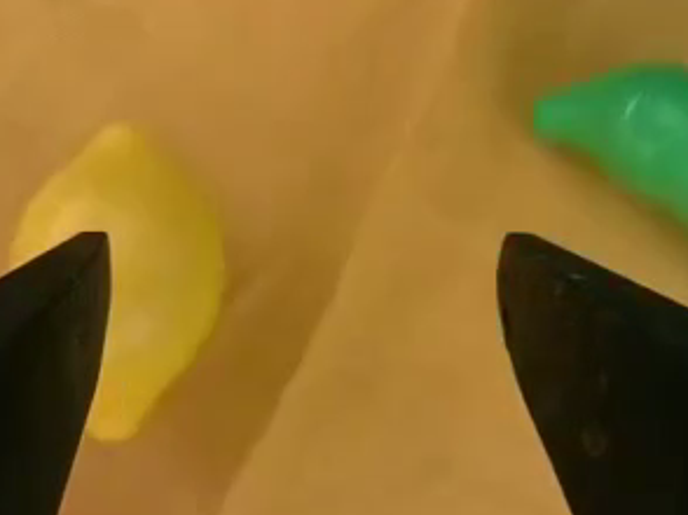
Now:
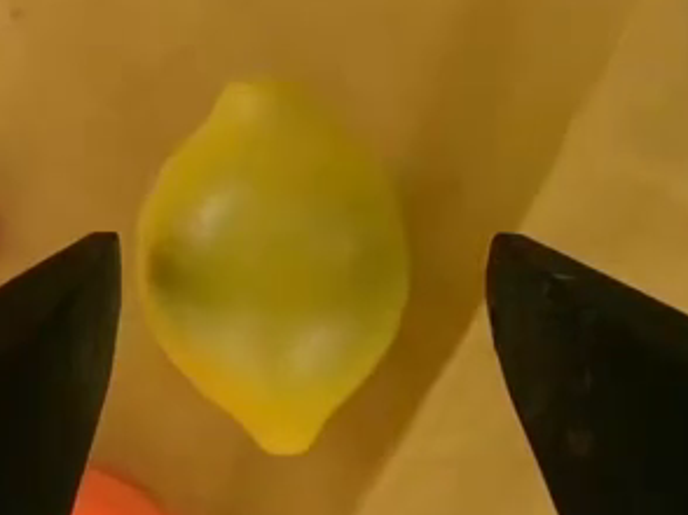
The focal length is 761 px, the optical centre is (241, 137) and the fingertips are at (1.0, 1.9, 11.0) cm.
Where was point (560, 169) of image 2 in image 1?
[369, 217]
